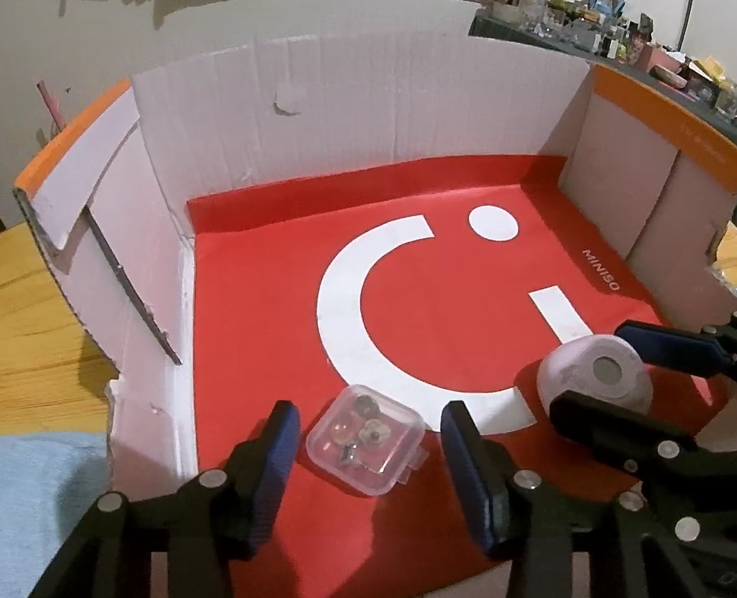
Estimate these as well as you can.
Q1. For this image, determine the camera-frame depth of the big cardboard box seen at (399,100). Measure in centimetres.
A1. 18.5 centimeters

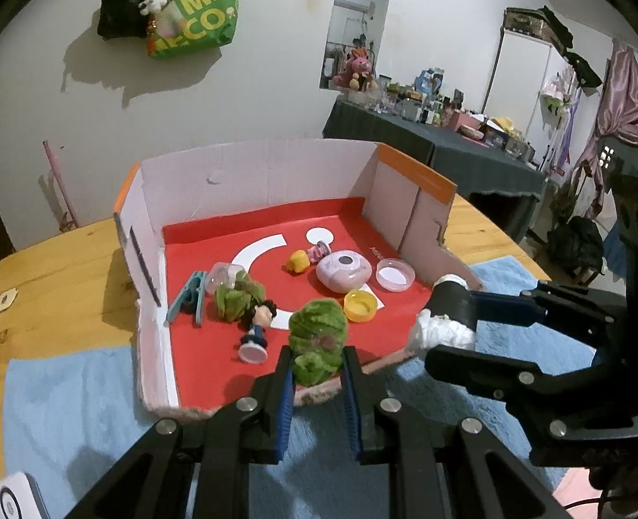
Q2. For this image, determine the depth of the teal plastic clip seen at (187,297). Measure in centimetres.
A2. 21.8 centimeters

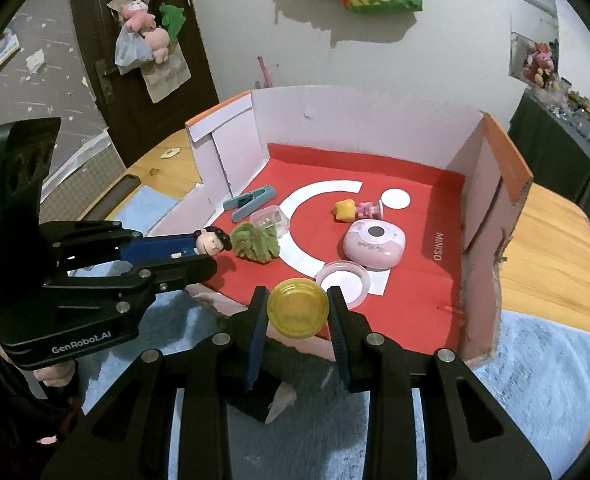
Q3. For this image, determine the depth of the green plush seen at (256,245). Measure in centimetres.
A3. 19.8 centimeters

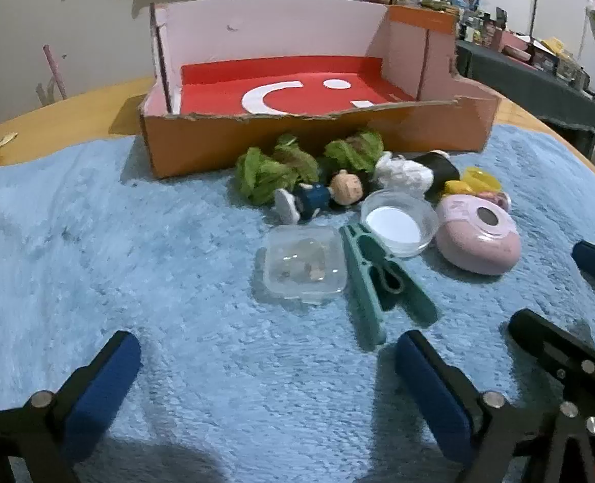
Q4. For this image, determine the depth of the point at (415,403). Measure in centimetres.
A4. 9.8 centimeters

